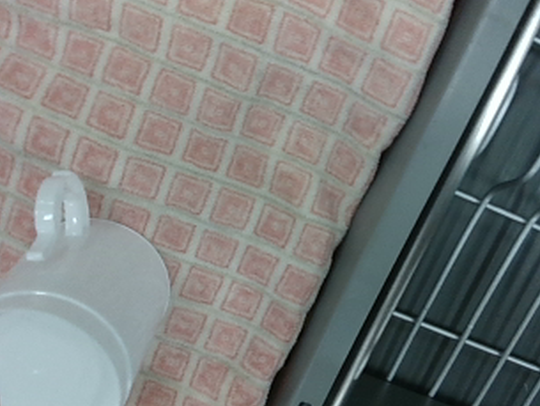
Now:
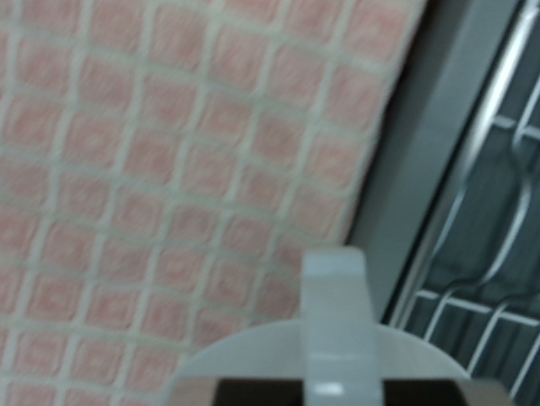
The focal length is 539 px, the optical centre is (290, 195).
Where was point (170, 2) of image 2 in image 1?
out of view
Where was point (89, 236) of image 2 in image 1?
[192, 85]
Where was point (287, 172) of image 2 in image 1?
[367, 44]
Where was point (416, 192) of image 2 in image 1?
[479, 64]
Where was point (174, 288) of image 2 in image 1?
[255, 142]
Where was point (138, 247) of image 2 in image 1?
[231, 100]
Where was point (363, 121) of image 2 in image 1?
[439, 1]
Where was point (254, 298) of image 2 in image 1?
[321, 159]
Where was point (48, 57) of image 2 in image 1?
out of view
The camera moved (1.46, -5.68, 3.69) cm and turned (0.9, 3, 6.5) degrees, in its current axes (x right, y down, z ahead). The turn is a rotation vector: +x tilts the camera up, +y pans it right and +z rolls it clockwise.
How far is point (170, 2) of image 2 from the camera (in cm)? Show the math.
Match in image 1: out of view, so can't triangulate
Depth ≈ 18.7 cm
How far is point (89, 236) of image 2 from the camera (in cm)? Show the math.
Match in image 1: (192, 85)
Lens distortion: small
Corrected for the turn = (192, 85) rotated by (-0.9, -3, -6.5) degrees = (151, 106)
Disparity in y = 106 - 236 = -130 px
Pixels from centre = 106 - 195 = -89 px
Depth = (focal length · move down - pixels from centre · move ahead) / disparity = (539 · (-5.68) - (-89) · 3.69) / (-130) = (-3061.52 - (-328.41)) / (-130) = -2733.11 / (-130) = 21.0 cm
